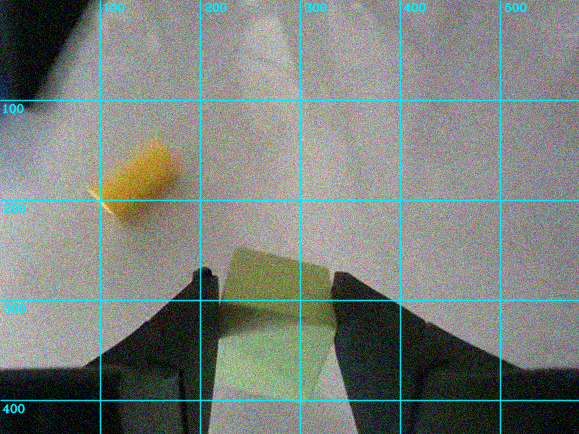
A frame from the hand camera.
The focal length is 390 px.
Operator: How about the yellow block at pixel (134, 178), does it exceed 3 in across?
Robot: No
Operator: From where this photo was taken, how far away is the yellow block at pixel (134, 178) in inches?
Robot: 11.8 in
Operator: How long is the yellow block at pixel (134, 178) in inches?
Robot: 2.6 in
